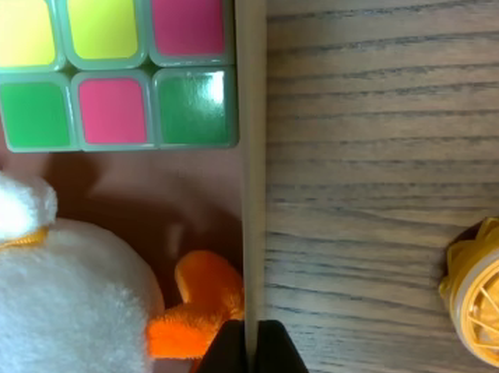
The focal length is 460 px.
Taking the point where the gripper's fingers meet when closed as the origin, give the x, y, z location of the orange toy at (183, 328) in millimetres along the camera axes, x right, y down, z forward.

(-20, 13, 51)

